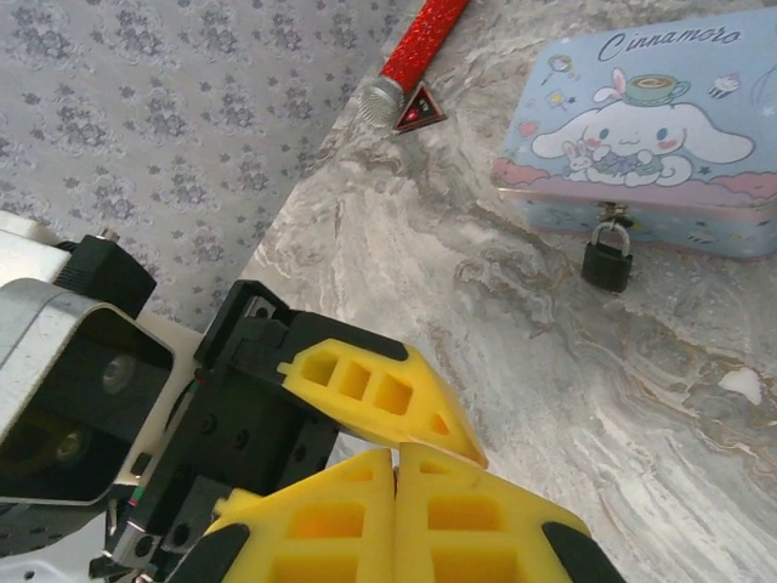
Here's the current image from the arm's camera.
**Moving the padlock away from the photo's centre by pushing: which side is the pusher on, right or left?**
left

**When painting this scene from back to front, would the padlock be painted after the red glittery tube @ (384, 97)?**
yes

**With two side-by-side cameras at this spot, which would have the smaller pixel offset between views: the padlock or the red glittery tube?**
the red glittery tube

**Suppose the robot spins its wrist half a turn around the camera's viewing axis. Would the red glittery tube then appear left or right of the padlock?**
right

